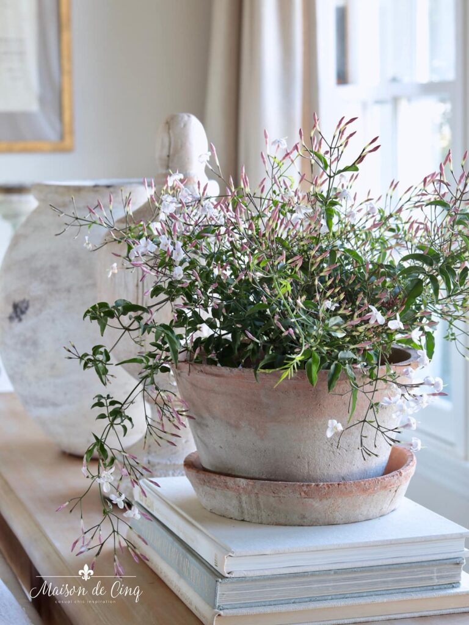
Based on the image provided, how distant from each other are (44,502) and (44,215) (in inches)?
16.4

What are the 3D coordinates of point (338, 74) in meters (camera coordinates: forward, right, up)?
(2.16, 0.28, 0.64)

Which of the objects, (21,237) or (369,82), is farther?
(369,82)

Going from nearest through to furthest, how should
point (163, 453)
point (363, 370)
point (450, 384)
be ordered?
point (363, 370) < point (163, 453) < point (450, 384)

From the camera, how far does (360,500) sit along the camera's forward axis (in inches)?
25.9

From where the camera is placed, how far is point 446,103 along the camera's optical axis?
6.35 ft

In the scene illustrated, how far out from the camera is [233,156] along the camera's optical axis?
8.09ft

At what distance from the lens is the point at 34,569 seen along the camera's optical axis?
3.09 ft

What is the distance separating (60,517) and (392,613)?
1.50 ft

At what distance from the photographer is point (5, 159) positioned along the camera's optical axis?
241 centimetres

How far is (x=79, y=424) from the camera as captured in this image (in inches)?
46.0

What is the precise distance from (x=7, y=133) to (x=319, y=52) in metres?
0.96

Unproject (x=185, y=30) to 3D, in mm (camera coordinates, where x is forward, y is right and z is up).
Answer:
(2537, -152, 882)

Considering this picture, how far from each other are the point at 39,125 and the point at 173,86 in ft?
1.43

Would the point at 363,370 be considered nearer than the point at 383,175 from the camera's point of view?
Yes

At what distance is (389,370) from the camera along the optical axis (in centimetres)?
62

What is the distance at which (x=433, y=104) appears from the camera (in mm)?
1991

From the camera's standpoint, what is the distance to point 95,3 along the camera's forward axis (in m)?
2.46

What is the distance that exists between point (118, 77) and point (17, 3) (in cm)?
36

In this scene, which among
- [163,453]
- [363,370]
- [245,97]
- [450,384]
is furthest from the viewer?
[245,97]

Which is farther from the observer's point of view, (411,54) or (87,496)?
(411,54)

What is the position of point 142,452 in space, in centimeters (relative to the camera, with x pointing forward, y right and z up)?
(102, -12, -18)

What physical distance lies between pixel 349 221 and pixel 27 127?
194 centimetres
